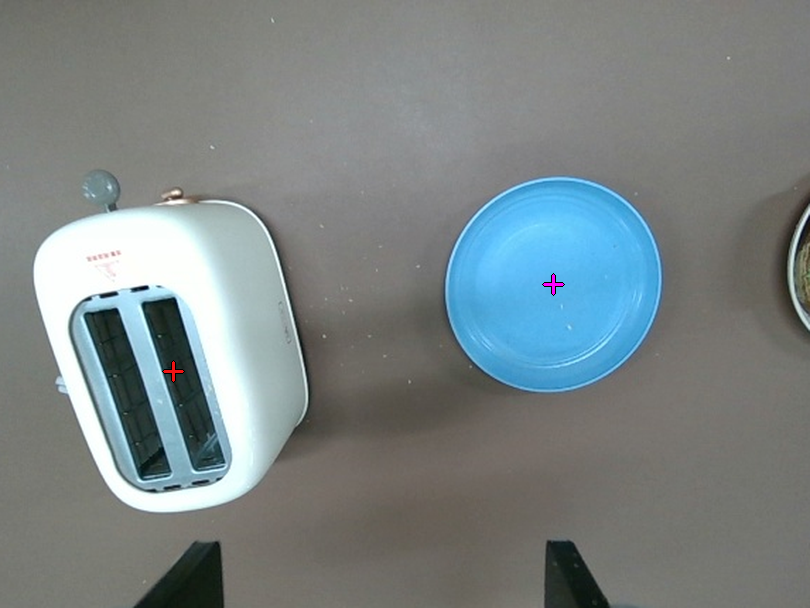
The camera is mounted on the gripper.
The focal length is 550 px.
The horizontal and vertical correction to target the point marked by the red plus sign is seven inches left and one inch up.
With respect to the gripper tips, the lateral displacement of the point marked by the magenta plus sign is five inches right.
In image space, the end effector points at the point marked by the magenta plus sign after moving up.
